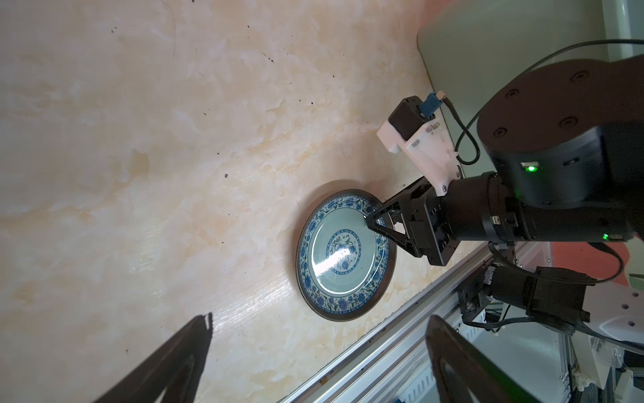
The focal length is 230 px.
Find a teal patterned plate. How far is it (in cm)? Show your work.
Location: (345, 255)
Edges: (324, 200), (364, 313)
Apparent size = sqrt((364 - 324)^2 + (313 - 200)^2) = 120 px
True size: about 15.2 cm
Depth = focal length * true size / apparent size = 230 * 15.2 / 120 = 29.1 cm
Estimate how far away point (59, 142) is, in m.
0.171
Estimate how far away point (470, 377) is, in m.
0.069
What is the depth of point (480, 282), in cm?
43.1
